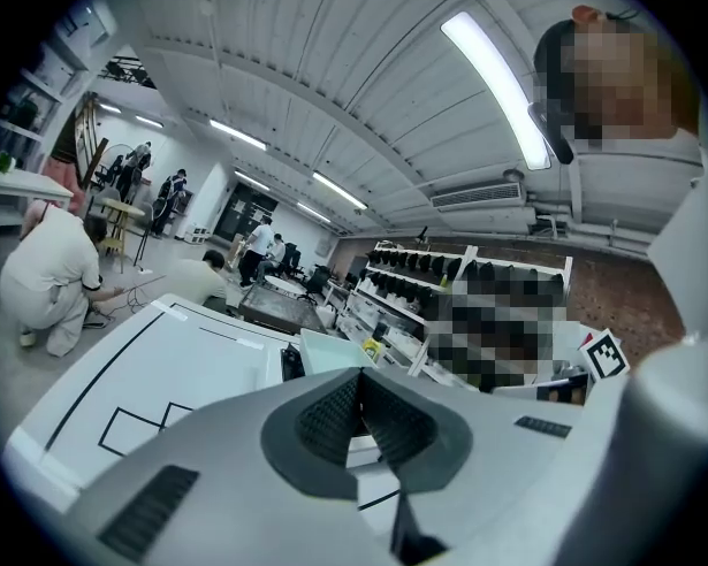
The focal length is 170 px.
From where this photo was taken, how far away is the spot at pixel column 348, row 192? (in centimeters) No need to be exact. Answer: 315 cm.
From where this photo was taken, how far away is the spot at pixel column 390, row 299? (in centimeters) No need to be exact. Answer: 265 cm.
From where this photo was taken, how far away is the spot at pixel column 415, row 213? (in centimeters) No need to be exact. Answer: 333 cm.
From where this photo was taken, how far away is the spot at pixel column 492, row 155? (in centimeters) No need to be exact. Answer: 133 cm.
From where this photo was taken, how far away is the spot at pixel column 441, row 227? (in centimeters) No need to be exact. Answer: 304 cm.
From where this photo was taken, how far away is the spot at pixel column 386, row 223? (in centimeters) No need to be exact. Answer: 429 cm.
